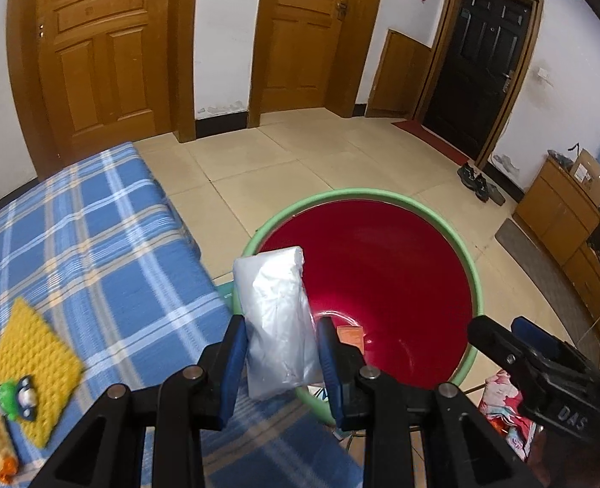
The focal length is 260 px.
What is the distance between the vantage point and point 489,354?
10.6cm

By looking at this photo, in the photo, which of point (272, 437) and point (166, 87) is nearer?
point (272, 437)

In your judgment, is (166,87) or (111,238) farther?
(166,87)

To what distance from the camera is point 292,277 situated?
12.3 cm

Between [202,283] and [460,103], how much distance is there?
2.889 meters

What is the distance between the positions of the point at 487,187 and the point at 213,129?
6.539 feet

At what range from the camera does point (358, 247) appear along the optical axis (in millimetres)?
344

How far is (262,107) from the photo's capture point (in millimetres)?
1748

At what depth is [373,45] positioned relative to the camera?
1576 millimetres

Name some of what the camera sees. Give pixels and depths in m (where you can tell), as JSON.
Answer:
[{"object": "beige tiled floor", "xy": [288, 157], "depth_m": 1.384}, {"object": "red bin", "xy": [374, 272], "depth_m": 0.366}, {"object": "clear plastic packet", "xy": [276, 319]}, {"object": "black entry door", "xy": [486, 55]}]

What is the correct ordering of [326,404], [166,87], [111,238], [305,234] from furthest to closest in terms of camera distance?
1. [166,87]
2. [305,234]
3. [111,238]
4. [326,404]

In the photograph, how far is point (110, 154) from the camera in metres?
0.252

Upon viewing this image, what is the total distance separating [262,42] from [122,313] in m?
1.600

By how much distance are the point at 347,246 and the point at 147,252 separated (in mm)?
246

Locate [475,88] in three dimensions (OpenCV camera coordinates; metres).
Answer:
(1.733, -1.527, 1.786)

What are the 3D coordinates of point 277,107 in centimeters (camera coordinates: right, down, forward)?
(-16.5, -105.8, 182.4)

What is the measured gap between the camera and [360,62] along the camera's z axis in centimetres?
164.5

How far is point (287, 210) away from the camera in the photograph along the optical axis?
0.267 m
